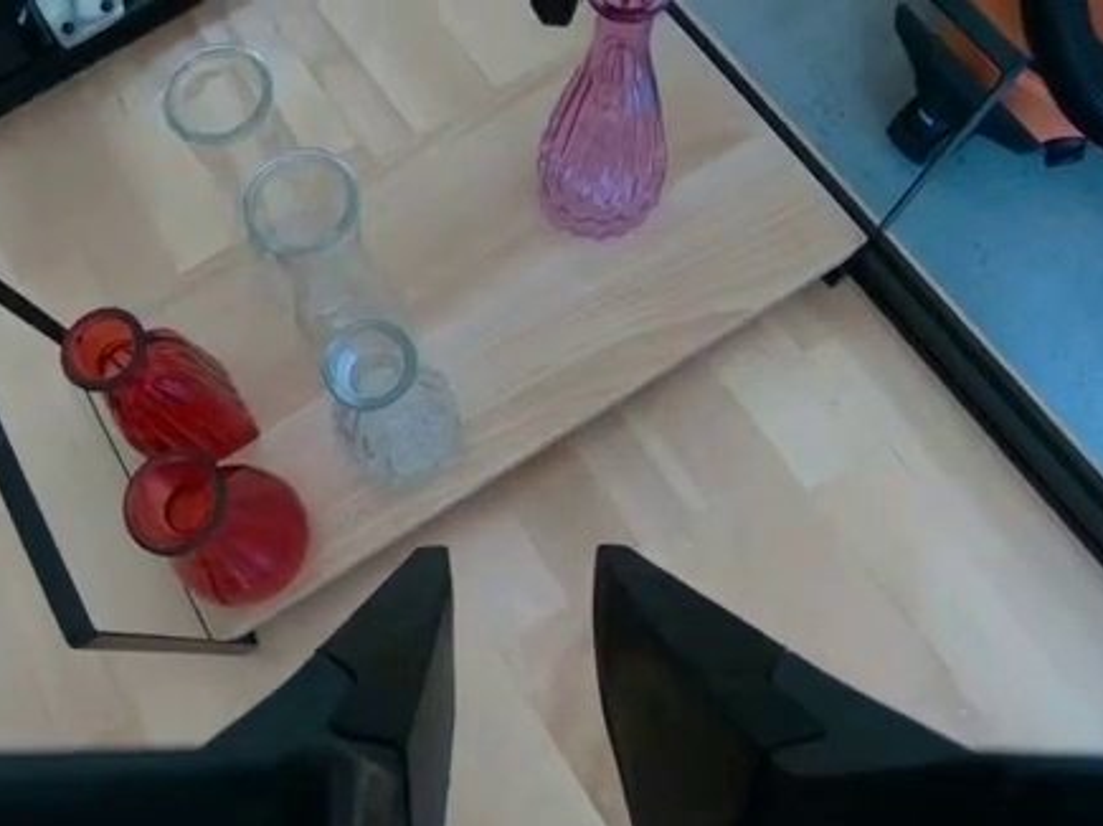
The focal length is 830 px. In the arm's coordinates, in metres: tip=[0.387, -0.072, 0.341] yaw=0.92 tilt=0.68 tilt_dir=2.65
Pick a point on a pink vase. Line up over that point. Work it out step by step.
Pink vase: pixel (604, 160)
Where the gripper would land: (543, 686)
Gap right in the picture ~ 0.042 m
Gap up in the picture ~ 0.247 m
Picture right, in the arm's axes = (cos(yaw), sin(yaw)) = (cos(0.92), sin(0.92)) = (0.606, 0.796)
Picture up, in the arm's axes = (-sin(yaw), cos(yaw)) = (-0.796, 0.606)
Move = gap right * picture right + gap up * picture up = 0.042 * (0.606, 0.796) + 0.247 * (-0.796, 0.606) = (-0.171, 0.183) m
Target = tip + move = (0.387, -0.072) + (-0.171, 0.183) = (0.216, 0.111) m
Length of the move = sqrt((-0.171)**2 + 0.183**2) = 0.250 m
Lined up to begin with (within 0.02 m)? 0.250 >= 0.02, so no
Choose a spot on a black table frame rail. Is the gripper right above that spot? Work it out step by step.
Black table frame rail: pixel (1078, 492)
Where the gripper would land: (543, 686)
Gap right in the picture ~ 0.280 m
Gap up in the picture ~ 0.093 m
Picture right, in the arm's axes = (cos(yaw), sin(yaw)) = (cos(0.92), sin(0.92)) = (0.606, 0.796)
Picture up, in the arm's axes = (-sin(yaw), cos(yaw)) = (-0.796, 0.606)
Move = gap right * picture right + gap up * picture up = 0.280 * (0.606, 0.796) + 0.093 * (-0.796, 0.606) = (0.096, 0.279) m
Target = tip + move = (0.387, -0.072) + (0.096, 0.279) = (0.483, 0.207) m
Length of the move = sqrt(0.096**2 + 0.279**2) = 0.295 m
Lined up (within 0.02 m)? 0.295 >= 0.02, so no
